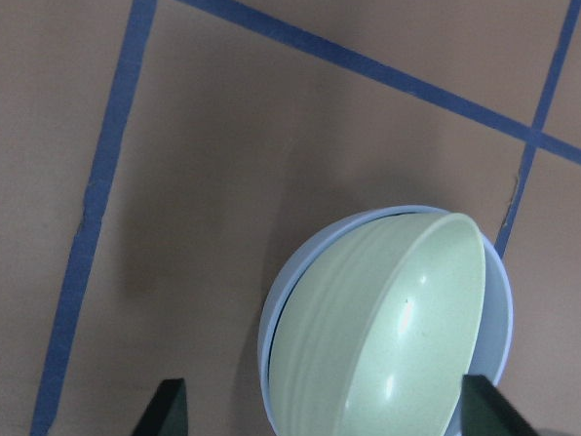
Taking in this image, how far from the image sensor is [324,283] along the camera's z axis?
177 mm

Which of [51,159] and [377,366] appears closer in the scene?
[51,159]

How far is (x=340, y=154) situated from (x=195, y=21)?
97 millimetres

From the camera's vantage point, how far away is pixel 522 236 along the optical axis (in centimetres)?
30.2

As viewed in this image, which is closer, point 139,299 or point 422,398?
point 139,299

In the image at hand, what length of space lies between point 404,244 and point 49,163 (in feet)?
0.509

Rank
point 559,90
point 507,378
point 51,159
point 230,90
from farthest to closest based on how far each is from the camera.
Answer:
point 507,378 → point 559,90 → point 230,90 → point 51,159

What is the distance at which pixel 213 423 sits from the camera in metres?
0.245

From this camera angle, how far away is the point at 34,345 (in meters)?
0.207

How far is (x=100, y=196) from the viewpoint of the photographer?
0.207m

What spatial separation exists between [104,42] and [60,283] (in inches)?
4.34

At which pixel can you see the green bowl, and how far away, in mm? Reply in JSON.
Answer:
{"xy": [389, 341], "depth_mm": 253}

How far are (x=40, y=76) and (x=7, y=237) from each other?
0.071 metres

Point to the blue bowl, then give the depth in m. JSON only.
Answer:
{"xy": [285, 299], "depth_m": 0.187}

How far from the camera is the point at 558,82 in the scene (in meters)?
0.291

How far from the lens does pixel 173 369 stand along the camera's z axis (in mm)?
232

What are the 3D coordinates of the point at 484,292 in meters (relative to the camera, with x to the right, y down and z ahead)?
(0.101, 0.038, 0.235)

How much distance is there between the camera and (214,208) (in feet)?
0.741

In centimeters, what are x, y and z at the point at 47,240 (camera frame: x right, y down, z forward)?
(-11.0, 1.0, 20.2)
